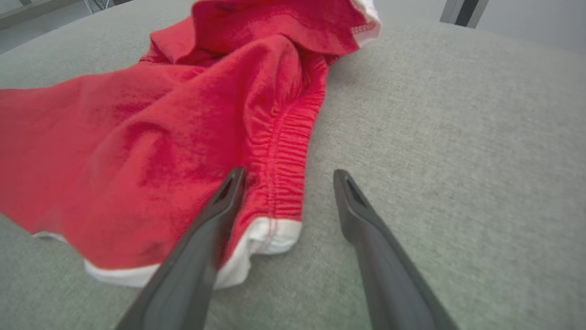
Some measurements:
[request] Please report how much more distance separates the camera from pixel (359, 96) than from pixel (248, 120). A rough figure will do. Answer in a sentence.
[reply] The depth gap between pixel (248, 120) and the farther pixel (359, 96) is 5 centimetres.
[request] How far off is pixel (205, 147) from whoever took this picture? A rough figure will do. Answer in a sentence.
[reply] The range from the camera to pixel (205, 147) is 10 centimetres.
[request] Along the viewing direction, how far away is pixel (502, 200)? A rough figure will do. Answer in a sentence.
[reply] Seen from the camera, pixel (502, 200) lies at a depth of 10 centimetres.
[request] Work out how far pixel (128, 88) is from the camera's viewpoint. A rough figure will do. Answer in a sentence.
[reply] Judging by eye, pixel (128, 88) is 12 centimetres from the camera.
[request] Is pixel (310, 118) more distant from the camera than 30 centimetres?
[reply] No
